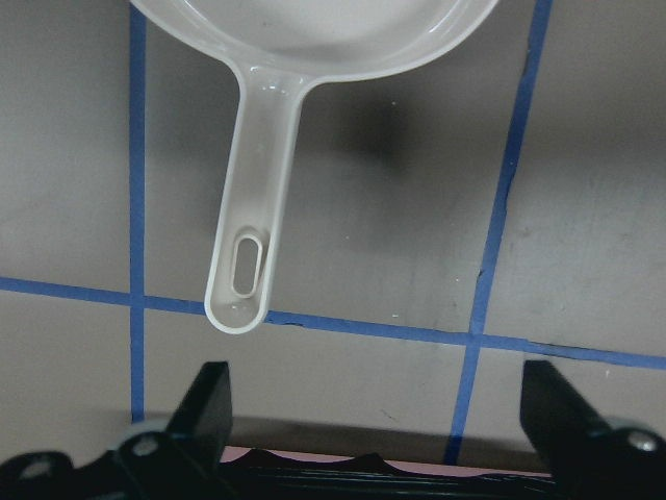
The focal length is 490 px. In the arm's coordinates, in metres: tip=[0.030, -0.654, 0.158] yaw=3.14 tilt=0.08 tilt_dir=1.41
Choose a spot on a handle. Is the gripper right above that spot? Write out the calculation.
Handle: at (272, 94)
Where the gripper would land: (367, 234)
Offset right in the image ≈ -0.048 m
Offset up in the image ≈ 0.088 m
Image right, in the arm's axes = (cos(yaw), sin(yaw)) = (cos(3.14), sin(3.14)) = (-1.000, 0.002)
Image up, in the arm's axes = (-sin(yaw), cos(yaw)) = (-0.002, -1.000)
Move = offset right × image right + offset up × image up = -0.048 × (-1.000, 0.002) + 0.088 × (-0.002, -1.000) = (0.048, -0.088) m
New position = tip + move = (0.030, -0.654) + (0.048, -0.088) = (0.078, -0.742) m
Length of the move = √(0.048² + (-0.088)²) = 0.100 m
Lined up (within 0.02 m)? 0.100 ≥ 0.02, so no
